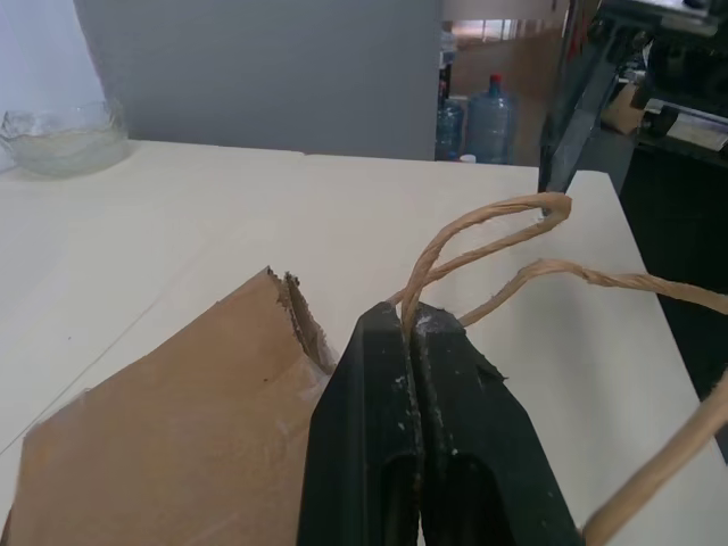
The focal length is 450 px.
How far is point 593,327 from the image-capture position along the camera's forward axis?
303 mm

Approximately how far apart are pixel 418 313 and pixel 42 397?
29.7 cm

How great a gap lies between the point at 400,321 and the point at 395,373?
18 mm

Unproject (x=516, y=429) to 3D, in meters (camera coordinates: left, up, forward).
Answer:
(-0.021, -0.021, 0.061)

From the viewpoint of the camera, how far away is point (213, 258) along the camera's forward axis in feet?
1.338

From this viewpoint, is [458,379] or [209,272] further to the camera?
[209,272]

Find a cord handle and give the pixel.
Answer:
[484,233]

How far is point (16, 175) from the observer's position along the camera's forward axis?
0.606 meters

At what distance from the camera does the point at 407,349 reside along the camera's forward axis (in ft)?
0.244

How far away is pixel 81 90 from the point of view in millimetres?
702

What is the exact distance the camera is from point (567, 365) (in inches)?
11.00

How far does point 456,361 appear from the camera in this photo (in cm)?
7.1

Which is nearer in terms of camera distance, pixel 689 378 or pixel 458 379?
pixel 458 379

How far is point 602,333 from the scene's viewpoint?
11.74 inches

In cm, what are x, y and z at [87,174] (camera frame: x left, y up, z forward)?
(37.3, 13.7, 60.0)

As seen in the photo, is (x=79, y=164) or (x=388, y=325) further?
(x=79, y=164)
